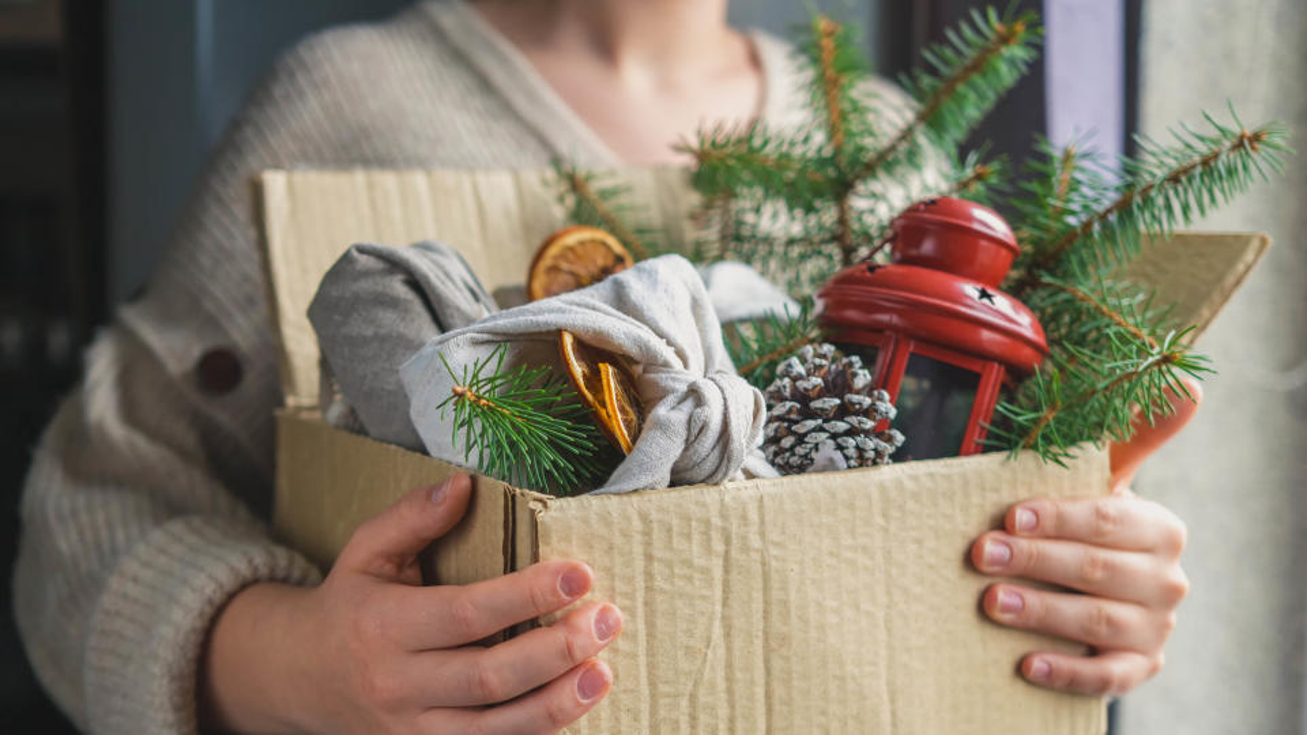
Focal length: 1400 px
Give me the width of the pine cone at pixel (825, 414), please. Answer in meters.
Approx. 0.049 meters
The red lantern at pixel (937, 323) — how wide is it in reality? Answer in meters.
Approx. 0.101 meters
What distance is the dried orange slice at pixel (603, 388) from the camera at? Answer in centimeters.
Approx. 47.9 centimeters
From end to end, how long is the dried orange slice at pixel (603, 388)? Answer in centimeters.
Approx. 4.5 centimeters
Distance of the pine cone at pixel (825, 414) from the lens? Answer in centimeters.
Approx. 51.7 centimeters
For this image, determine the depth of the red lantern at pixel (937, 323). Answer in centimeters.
Approx. 53.5 centimeters
